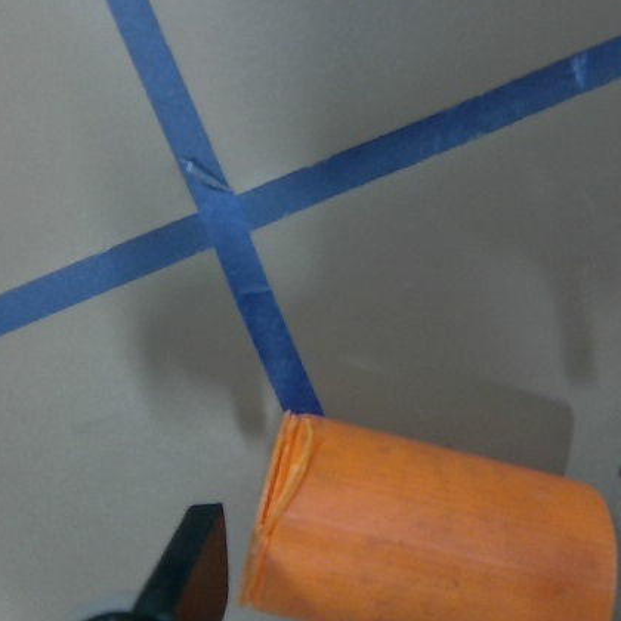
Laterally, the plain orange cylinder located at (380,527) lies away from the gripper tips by 1.1 centimetres to the left.
